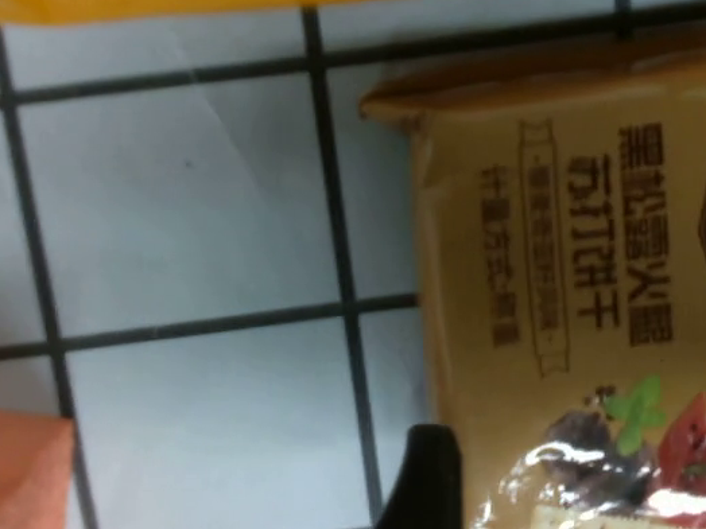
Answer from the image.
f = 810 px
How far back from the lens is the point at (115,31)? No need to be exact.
140mm
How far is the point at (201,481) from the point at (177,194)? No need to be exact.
52mm
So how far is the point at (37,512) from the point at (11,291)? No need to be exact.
38mm
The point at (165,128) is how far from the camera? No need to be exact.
141mm
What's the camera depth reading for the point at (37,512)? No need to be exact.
139mm
